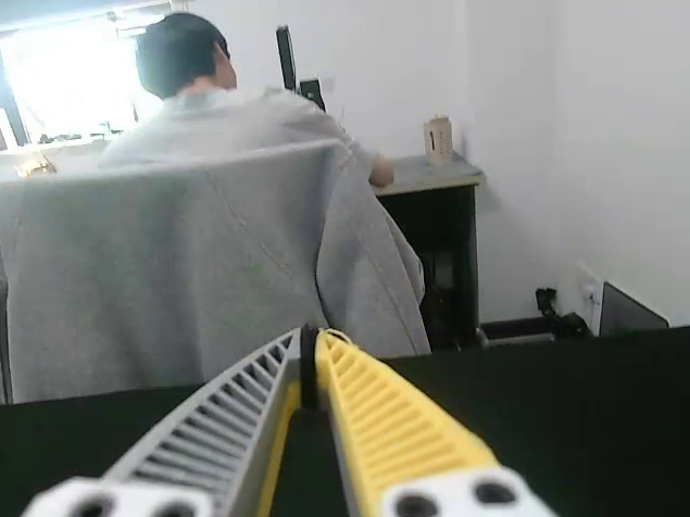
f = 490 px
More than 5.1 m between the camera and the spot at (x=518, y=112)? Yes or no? No
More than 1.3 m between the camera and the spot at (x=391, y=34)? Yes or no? Yes
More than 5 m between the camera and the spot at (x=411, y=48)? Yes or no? No
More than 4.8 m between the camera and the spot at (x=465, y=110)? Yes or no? No
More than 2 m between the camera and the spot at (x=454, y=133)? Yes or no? Yes
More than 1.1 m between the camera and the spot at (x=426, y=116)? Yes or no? Yes
